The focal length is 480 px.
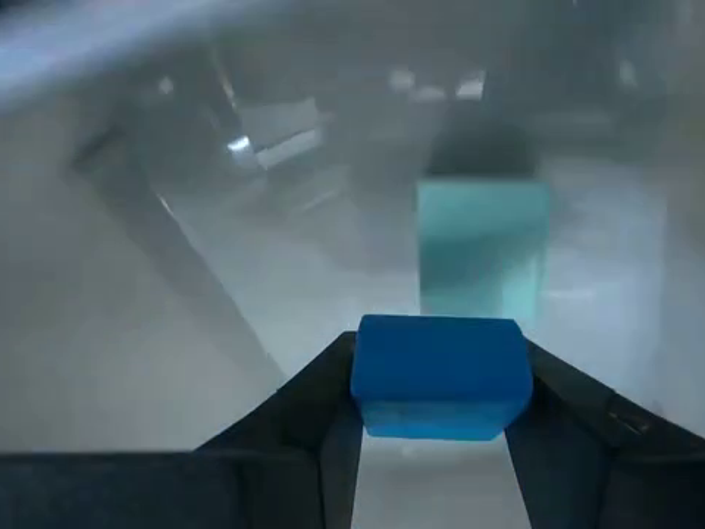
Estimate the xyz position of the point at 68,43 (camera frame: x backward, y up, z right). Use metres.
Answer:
(-0.111, 0.049, -0.063)

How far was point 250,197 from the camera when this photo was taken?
12.7 centimetres

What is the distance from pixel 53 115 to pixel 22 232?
0.149ft

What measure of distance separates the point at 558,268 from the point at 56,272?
0.506 feet

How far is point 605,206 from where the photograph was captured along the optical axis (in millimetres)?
117

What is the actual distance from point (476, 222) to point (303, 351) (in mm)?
85

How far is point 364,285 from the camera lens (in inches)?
5.64

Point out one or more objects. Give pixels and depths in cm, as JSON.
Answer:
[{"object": "blue block", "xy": [439, 376], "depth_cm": 7.9}, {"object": "teal block", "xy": [483, 249], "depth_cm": 10.8}]

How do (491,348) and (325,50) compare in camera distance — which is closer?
(491,348)

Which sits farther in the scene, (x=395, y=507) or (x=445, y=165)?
(x=395, y=507)

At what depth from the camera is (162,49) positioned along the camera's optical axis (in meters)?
0.108

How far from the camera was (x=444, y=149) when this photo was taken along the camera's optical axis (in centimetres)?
11.4

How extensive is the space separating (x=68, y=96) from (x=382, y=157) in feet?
0.251

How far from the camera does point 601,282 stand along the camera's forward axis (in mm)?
132

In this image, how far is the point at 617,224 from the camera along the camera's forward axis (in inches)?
4.72

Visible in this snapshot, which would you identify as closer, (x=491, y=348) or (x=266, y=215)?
(x=491, y=348)

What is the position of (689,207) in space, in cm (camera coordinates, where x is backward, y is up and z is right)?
(-11.5, 1.5, 8.6)

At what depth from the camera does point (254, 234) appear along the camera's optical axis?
135 mm
